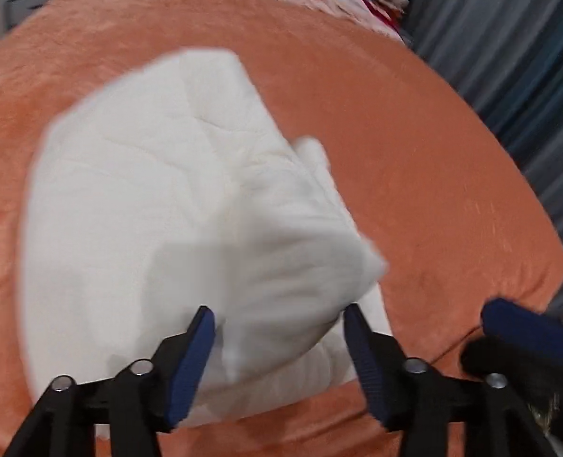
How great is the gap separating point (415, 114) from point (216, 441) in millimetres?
767

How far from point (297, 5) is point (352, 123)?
99.6 cm

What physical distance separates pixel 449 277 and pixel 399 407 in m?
0.37

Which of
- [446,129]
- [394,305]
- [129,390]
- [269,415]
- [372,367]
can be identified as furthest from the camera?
[446,129]

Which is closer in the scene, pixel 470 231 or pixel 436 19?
pixel 470 231

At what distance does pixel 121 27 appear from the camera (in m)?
0.51

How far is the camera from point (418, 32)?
63.28 inches

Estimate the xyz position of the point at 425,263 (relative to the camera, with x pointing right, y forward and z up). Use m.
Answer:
(0.196, 0.362, -0.047)

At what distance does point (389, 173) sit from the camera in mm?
451

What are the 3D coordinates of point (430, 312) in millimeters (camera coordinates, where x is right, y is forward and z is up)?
(186, 318, -103)

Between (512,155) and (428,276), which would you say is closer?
(428,276)

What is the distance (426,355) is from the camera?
11.14 inches

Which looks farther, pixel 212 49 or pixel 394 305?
pixel 212 49

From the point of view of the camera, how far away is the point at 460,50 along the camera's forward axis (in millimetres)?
1320

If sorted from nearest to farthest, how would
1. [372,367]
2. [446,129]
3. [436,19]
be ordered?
[372,367]
[446,129]
[436,19]

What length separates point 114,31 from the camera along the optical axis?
1.627 feet

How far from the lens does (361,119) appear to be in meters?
0.53

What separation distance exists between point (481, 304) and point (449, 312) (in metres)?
0.09

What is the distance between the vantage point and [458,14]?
1.22 m

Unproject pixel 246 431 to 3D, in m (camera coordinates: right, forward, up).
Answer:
(-0.029, 0.197, -0.167)

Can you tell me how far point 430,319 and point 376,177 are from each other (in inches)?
8.93

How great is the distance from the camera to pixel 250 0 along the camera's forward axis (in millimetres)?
897

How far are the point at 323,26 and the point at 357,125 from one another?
711mm
